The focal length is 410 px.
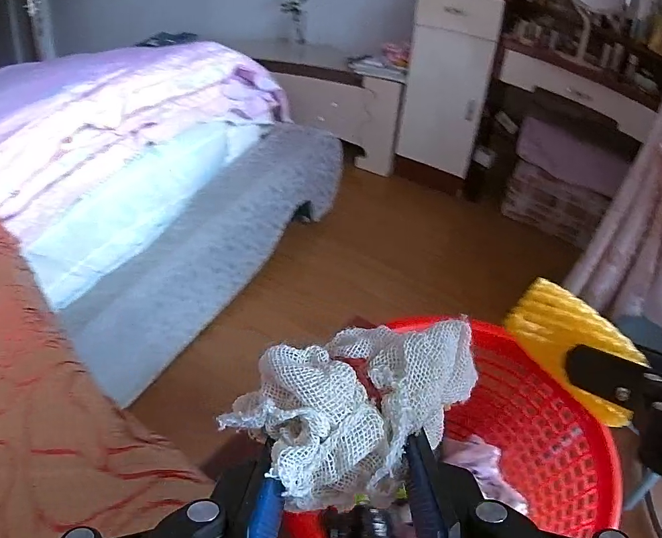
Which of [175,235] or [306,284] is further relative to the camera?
[306,284]

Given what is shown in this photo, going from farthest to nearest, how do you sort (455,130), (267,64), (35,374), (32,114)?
(267,64) → (455,130) → (32,114) → (35,374)

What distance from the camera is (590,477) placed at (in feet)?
0.655

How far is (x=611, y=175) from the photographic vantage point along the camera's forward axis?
116.4 centimetres

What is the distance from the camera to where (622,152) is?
3.691 feet

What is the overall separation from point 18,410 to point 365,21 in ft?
6.223

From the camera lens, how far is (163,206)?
2.638 ft

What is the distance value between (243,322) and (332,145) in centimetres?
55.5

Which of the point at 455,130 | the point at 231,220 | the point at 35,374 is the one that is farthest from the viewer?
the point at 455,130

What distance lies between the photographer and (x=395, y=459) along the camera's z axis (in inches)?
3.78

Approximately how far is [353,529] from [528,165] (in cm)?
137.8

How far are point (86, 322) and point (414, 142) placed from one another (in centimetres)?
122.7

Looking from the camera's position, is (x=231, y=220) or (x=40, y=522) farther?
(x=231, y=220)

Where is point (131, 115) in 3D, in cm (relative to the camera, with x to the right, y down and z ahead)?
(-38.4, -31.2, 70.5)

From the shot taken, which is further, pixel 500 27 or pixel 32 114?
pixel 500 27

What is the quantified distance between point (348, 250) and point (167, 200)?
0.561m

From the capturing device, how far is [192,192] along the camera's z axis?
2.839ft

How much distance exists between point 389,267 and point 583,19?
1027 mm

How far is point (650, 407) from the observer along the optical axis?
9.0 cm

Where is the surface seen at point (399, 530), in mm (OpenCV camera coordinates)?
(43, 164, 223)

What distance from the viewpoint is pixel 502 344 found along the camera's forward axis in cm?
26.3

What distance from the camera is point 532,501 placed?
0.806ft

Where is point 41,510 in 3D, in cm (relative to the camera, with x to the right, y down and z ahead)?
(-12.2, 9.3, 11.8)
